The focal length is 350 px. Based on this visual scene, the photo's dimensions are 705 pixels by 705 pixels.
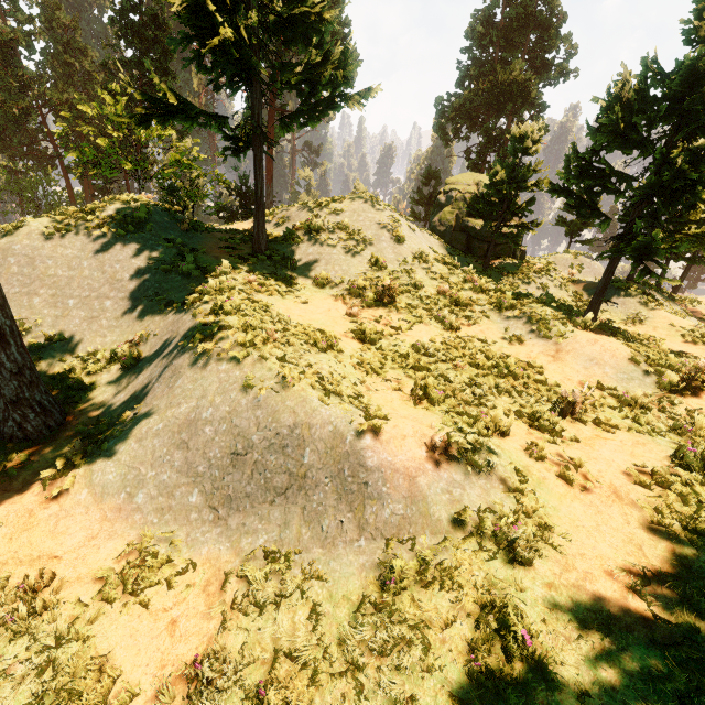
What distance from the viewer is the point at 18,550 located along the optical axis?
520 cm

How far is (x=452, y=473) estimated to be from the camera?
5.44m

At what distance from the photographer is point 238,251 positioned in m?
12.3

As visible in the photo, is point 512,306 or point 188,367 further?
point 512,306

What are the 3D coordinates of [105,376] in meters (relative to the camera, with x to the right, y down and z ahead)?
(-6.28, 0.60, 8.95)

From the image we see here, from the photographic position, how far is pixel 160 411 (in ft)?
21.9

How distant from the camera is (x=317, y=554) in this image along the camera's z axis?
16.6ft

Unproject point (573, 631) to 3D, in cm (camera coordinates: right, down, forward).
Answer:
(245, 309, 391)

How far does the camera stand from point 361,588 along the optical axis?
4609 millimetres

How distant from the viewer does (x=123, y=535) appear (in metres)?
5.57

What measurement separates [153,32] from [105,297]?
35.8 m

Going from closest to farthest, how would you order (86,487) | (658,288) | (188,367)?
(86,487) → (188,367) → (658,288)

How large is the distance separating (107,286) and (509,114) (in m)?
34.1

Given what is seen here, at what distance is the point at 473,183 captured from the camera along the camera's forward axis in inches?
785

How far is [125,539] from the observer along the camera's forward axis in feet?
18.2

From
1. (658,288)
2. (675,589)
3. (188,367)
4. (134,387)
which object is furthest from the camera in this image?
(658,288)

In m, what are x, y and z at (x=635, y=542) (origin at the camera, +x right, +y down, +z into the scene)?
(3.81, 2.56, 4.75)

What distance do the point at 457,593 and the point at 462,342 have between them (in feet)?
22.6

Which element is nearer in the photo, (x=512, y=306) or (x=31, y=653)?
(x=31, y=653)

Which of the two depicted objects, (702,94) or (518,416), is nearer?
(518,416)

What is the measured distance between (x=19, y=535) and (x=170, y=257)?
822 cm

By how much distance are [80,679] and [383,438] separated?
4.56 m

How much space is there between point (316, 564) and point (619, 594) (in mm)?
3768
